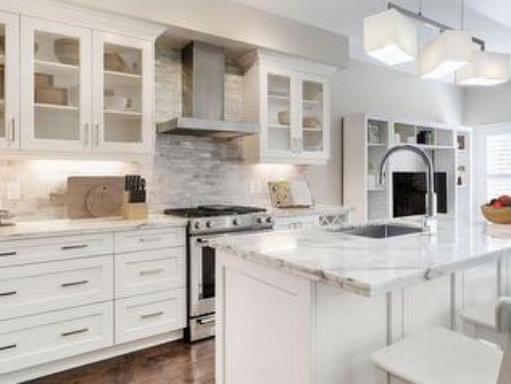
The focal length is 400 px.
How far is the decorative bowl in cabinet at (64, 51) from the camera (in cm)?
277.1
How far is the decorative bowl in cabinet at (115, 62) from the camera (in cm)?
298.0
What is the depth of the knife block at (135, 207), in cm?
293.6
